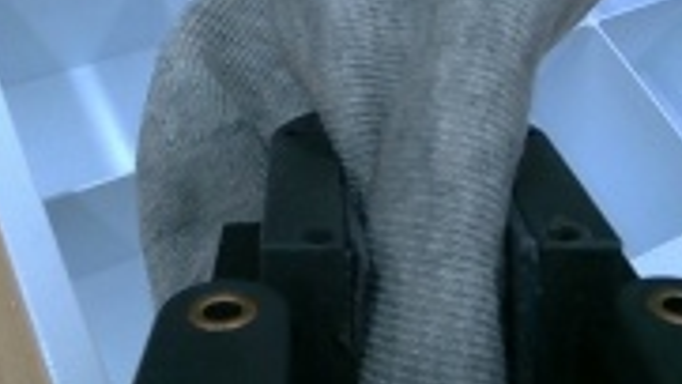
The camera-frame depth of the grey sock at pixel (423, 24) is 89 mm.
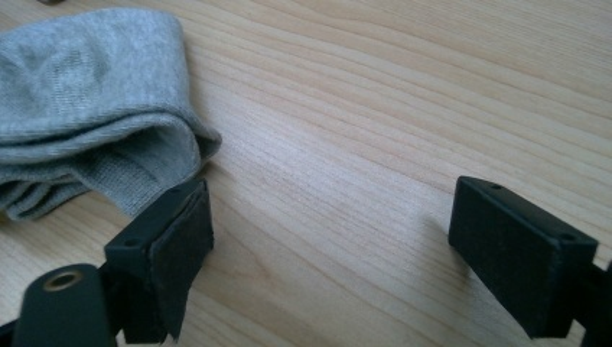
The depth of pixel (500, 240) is 70 mm.
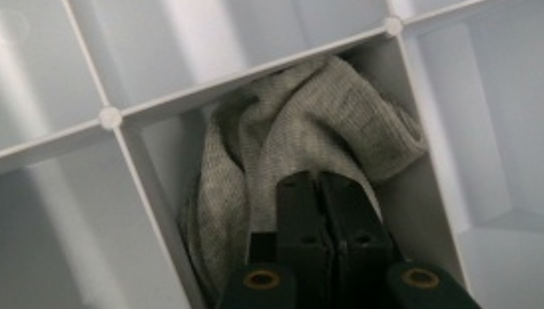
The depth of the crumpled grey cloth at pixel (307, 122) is 89 mm.
